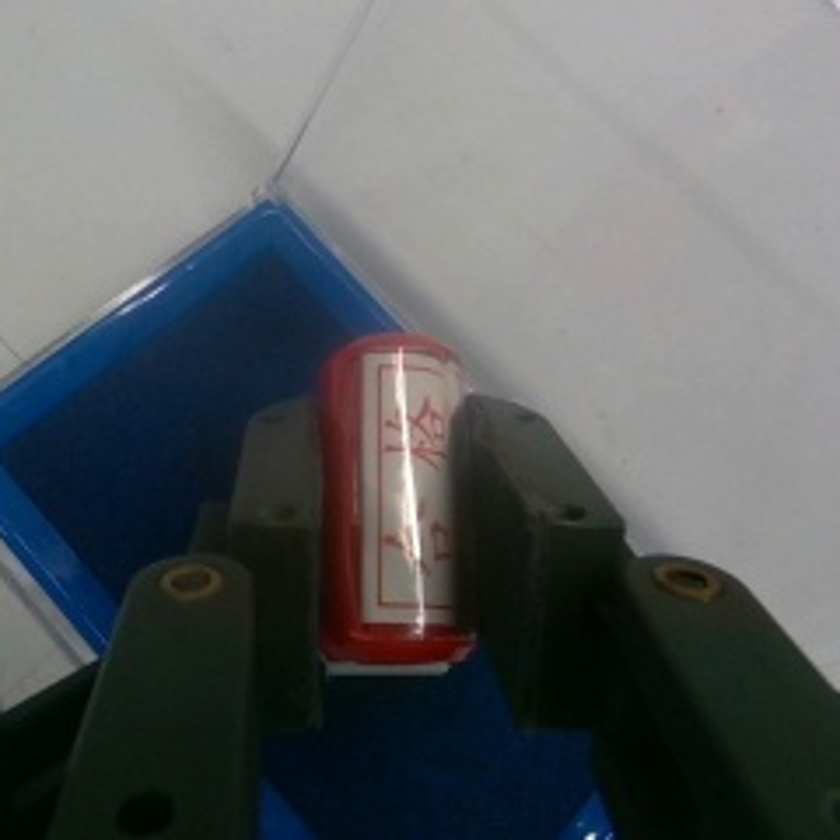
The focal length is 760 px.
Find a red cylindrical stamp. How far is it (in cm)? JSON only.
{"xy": [390, 379], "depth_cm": 9.5}
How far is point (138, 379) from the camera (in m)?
0.142
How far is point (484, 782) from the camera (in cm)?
13.3
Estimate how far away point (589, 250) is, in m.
0.184
